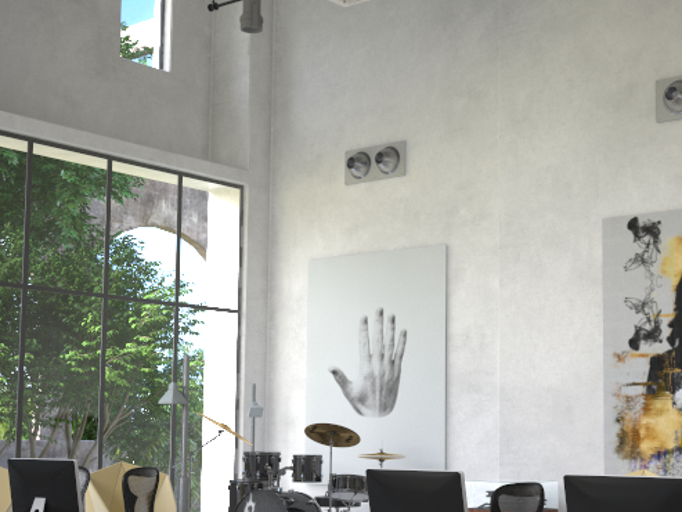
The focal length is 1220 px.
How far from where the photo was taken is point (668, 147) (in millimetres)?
12745

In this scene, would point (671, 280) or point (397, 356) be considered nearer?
point (671, 280)

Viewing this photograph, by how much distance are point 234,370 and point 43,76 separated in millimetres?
22964

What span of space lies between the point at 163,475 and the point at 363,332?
3.31 metres

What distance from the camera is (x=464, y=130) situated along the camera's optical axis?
597 inches

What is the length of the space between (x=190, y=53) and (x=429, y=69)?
377 centimetres

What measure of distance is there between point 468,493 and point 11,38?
36.0 m

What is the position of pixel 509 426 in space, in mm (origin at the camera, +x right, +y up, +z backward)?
(1917, -1941, -13636)

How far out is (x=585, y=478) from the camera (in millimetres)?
6205

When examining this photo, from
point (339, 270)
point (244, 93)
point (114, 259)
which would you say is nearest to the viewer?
point (339, 270)

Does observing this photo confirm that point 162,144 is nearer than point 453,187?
No

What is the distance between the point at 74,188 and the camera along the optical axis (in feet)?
116

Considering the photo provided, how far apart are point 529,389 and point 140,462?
76.9 ft

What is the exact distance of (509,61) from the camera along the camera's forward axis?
46.8 ft

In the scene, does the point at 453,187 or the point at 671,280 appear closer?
the point at 671,280

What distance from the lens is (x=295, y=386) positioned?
1655 centimetres

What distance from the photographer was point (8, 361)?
30179mm

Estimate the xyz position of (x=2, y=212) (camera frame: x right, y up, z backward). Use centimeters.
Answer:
(-916, 115, -3360)

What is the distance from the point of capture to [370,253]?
15901mm

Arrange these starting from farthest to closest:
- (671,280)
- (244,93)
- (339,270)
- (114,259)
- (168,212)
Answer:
1. (168,212)
2. (114,259)
3. (244,93)
4. (339,270)
5. (671,280)

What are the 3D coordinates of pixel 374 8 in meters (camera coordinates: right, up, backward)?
(0.45, 3.29, -16.42)

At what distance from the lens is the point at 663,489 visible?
589 centimetres

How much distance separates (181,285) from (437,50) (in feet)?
75.3
